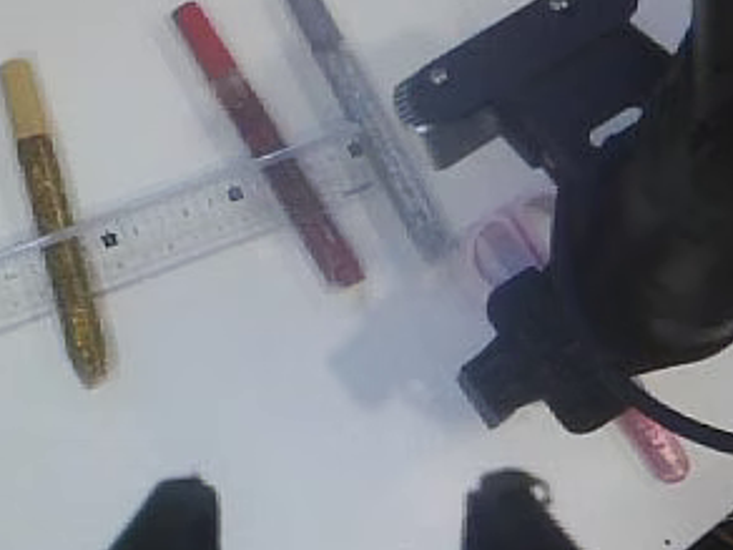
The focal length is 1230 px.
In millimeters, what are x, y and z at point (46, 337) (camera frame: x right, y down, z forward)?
(-120, 23, 459)

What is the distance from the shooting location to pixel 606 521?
0.47 m

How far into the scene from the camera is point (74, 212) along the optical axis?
0.47m

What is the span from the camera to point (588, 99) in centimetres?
34.9

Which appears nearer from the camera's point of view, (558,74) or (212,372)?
(558,74)

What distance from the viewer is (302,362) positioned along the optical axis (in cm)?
46.8

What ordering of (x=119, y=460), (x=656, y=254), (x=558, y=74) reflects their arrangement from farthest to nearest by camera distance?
(x=119, y=460) → (x=558, y=74) → (x=656, y=254)

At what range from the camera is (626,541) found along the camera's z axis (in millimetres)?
469

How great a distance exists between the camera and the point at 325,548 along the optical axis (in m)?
0.46

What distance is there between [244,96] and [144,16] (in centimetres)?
5.5

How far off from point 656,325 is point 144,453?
0.20m

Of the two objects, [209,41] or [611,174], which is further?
[209,41]

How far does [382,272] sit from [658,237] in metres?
0.18

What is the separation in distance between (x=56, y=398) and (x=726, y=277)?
10.02 inches

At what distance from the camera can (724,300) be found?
320 mm

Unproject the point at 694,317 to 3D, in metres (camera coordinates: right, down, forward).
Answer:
(0.087, 0.011, 0.334)

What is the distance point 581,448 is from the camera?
47.3 centimetres
